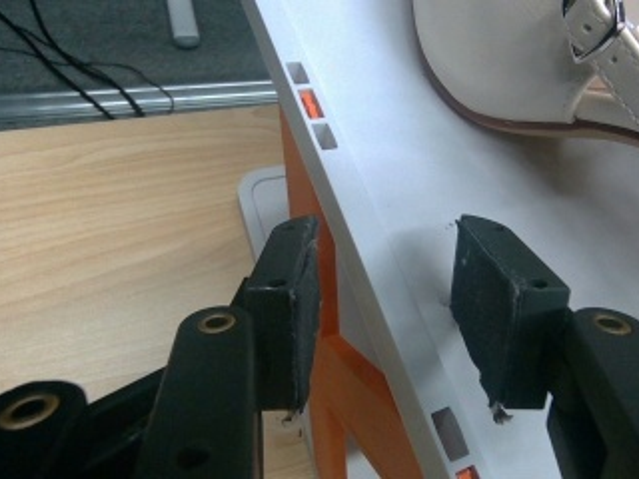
**Question:** Which is at less depth: the spot at x=260, y=312 or the spot at x=392, y=148?
[A] the spot at x=392, y=148
[B] the spot at x=260, y=312
**Answer:** B

**Question:** Which is at less depth: the spot at x=22, y=116 or the spot at x=538, y=352?
[A] the spot at x=538, y=352
[B] the spot at x=22, y=116
**Answer:** A

**Question:** Which is at less depth: the spot at x=8, y=242 or the spot at x=236, y=332?
[A] the spot at x=236, y=332
[B] the spot at x=8, y=242
**Answer:** A

